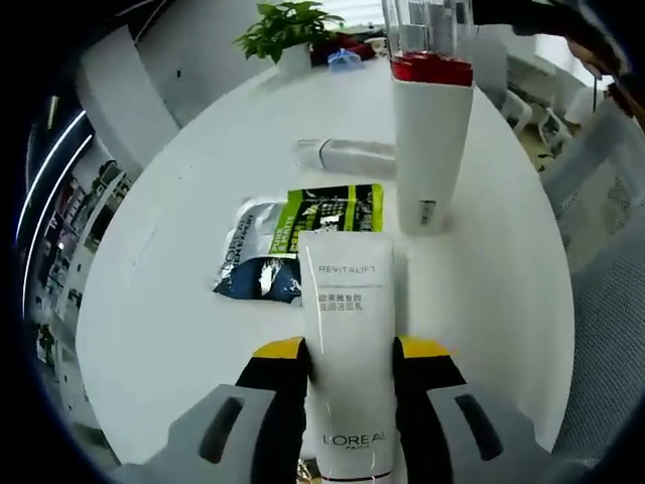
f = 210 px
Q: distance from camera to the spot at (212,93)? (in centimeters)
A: about 175.7 cm
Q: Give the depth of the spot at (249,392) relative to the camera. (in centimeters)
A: about 5.7 cm
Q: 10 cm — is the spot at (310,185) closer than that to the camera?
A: nope
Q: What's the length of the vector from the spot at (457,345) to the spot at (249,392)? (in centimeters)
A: about 12.8 cm
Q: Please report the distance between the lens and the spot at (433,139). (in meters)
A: about 0.090 m
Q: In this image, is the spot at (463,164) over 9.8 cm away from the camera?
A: yep
